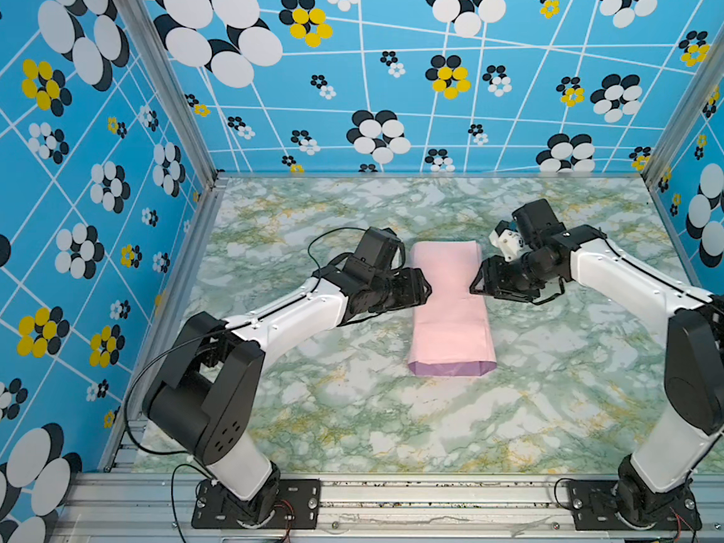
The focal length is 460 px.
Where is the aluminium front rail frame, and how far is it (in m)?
(371, 525), 0.740 m
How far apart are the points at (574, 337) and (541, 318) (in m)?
0.07
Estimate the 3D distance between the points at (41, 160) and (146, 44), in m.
0.36
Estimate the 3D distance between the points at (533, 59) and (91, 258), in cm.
96.2
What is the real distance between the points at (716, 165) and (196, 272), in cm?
119.1
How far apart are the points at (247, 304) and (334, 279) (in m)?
0.42
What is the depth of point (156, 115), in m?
1.02
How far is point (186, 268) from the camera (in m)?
1.08
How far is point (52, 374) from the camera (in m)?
0.72
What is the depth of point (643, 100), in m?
1.09
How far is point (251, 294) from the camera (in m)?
1.00
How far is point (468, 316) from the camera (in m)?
0.90
